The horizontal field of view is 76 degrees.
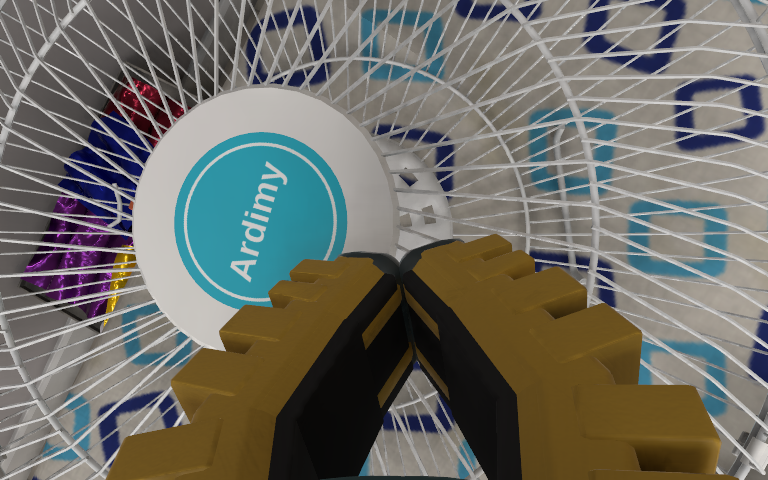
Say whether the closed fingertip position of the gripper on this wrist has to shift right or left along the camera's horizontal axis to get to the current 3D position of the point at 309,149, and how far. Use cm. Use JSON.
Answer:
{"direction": "left", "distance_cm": 3.0}

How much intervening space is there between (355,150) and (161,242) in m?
0.074

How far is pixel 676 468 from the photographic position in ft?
0.205

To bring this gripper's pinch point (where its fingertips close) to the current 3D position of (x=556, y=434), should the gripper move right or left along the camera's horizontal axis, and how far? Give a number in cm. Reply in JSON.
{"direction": "right", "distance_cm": 1.7}

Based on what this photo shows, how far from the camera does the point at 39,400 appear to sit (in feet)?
0.598

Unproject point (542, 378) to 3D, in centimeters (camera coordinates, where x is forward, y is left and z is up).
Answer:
(7.3, -2.3, -2.0)

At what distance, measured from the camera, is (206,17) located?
0.998 m

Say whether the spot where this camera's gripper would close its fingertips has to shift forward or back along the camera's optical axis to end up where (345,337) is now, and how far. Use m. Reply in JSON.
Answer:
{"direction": "back", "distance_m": 0.023}

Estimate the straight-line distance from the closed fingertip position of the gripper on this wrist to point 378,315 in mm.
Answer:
14

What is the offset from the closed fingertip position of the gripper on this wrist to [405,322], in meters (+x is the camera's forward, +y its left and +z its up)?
(0.001, 0.001, 0.000)

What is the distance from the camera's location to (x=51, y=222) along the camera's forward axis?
839 mm

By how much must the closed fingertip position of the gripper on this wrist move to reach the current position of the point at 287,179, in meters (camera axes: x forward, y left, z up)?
(0.047, 0.038, 0.040)

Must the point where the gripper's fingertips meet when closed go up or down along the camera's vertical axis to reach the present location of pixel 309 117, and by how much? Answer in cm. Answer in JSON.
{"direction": "up", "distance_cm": 6.0}

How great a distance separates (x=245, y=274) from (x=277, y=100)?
0.059 meters

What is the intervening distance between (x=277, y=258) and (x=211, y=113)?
0.054 metres

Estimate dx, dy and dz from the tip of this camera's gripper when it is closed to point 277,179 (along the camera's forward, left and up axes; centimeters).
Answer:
(4.8, 4.1, 4.0)

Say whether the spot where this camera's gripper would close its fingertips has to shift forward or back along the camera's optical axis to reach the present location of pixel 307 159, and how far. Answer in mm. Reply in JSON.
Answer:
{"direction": "forward", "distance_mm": 46}

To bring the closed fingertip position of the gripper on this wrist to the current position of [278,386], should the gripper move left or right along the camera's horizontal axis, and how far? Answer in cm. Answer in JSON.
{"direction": "left", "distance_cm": 2.3}

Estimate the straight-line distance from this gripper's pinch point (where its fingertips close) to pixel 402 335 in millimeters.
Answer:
3

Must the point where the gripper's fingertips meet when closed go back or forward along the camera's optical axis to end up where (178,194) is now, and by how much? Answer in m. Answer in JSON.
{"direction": "forward", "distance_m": 0.052}
